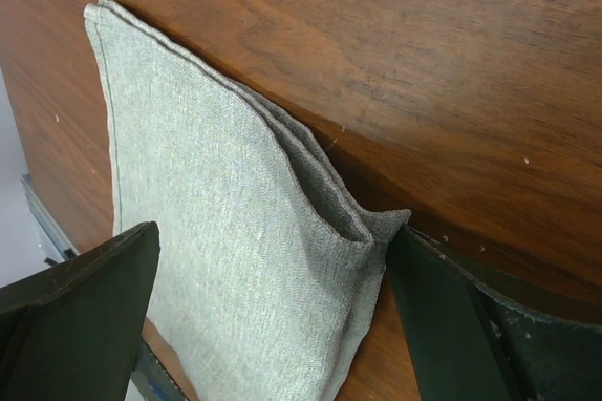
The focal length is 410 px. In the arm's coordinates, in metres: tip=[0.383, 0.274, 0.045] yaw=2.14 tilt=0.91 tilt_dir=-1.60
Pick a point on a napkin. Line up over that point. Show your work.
Napkin: pixel (226, 238)
Spot straight below the gripper: (308, 212)
Offset right in the picture ≈ -0.073 m
Offset up in the picture ≈ -0.049 m
Picture right, in the arm's axes = (cos(yaw), sin(yaw)) = (cos(2.14), sin(2.14)) = (-0.539, 0.842)
Picture up, in the arm's axes = (-sin(yaw), cos(yaw)) = (-0.842, -0.539)
Move = offset right · picture right + offset up · picture up = -0.073 · (-0.539, 0.842) + (-0.049) · (-0.842, -0.539) = (0.081, -0.035) m
Target = tip + move = (0.383, 0.274) + (0.081, -0.035) = (0.464, 0.239) m
Length of the move = √(0.081² + (-0.035)²) = 0.088 m
Already lined up (within 0.02 m)? 0.088 ≥ 0.02, so no
